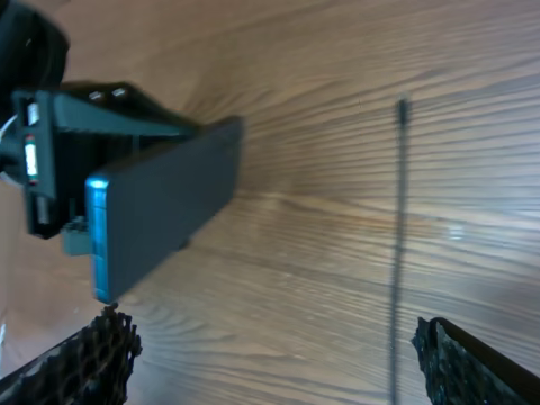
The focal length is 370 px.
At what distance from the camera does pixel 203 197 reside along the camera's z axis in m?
0.246

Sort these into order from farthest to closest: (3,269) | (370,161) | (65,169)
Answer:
(3,269) > (370,161) > (65,169)

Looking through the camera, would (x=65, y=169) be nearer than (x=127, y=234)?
No

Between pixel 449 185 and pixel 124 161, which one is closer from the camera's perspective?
pixel 124 161

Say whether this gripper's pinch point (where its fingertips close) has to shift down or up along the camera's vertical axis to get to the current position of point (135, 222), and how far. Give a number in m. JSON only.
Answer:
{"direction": "up", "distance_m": 0.025}

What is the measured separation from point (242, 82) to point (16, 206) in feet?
2.141

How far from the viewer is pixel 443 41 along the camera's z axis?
0.309 meters

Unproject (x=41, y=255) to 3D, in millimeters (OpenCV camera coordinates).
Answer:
(-454, 106, 738)

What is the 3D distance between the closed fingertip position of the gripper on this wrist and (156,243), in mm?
131

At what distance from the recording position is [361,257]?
13.17 inches

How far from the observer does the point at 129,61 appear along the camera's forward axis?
24.11 inches

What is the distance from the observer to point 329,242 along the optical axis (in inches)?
14.03

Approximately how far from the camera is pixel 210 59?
19.25 inches

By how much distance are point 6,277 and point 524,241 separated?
0.941m

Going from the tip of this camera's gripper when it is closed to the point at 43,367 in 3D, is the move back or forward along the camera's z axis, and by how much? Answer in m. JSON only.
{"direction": "back", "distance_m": 0.029}

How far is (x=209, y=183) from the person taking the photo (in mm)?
250

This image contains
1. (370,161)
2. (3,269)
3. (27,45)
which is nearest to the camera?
(27,45)

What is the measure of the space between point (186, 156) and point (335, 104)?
20.5 cm

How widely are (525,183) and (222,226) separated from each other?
310mm

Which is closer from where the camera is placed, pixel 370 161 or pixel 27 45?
pixel 27 45

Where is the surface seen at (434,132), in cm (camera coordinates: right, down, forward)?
(14.1, -6.0, 30.6)

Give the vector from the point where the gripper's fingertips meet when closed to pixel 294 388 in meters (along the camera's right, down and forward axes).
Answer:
(0.021, 0.152, 0.268)

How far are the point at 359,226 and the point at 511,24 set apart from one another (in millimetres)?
205

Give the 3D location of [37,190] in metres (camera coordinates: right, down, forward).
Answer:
(-0.145, -0.007, 0.232)

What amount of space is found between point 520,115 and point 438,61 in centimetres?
8.3

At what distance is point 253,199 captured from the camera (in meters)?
0.419

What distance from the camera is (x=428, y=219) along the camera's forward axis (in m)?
0.302
